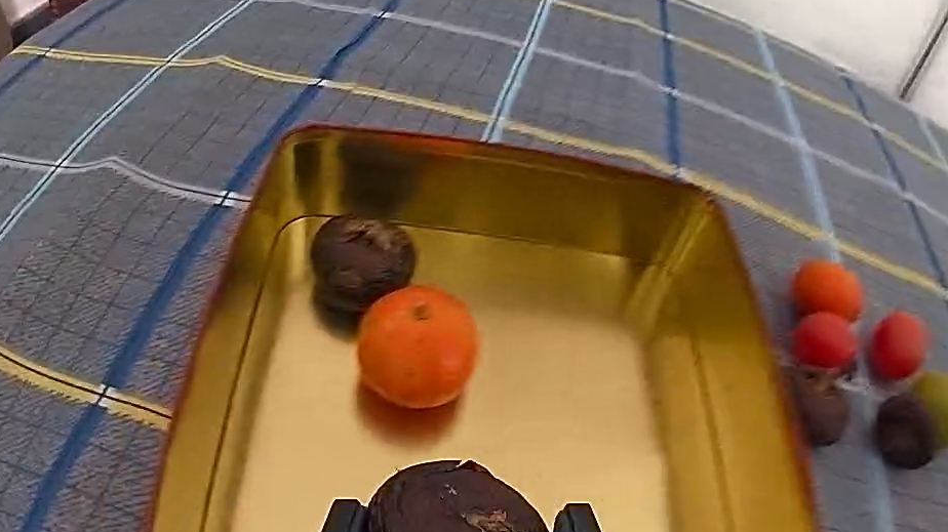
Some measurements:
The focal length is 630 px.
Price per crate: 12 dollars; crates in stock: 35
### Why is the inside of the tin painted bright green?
It isn't green; it's gold.

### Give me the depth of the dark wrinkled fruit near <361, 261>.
8.6 inches

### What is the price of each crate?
12 dollars

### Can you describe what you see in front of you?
I see a gold-coloured tin on a grey checked cloth with an orange fruit and a dark round object inside it, another dark round object between my gripper's fingers, and more round items in red, orange, dark brown and green on the cloth to the right.

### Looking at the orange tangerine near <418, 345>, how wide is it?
1.6 inches

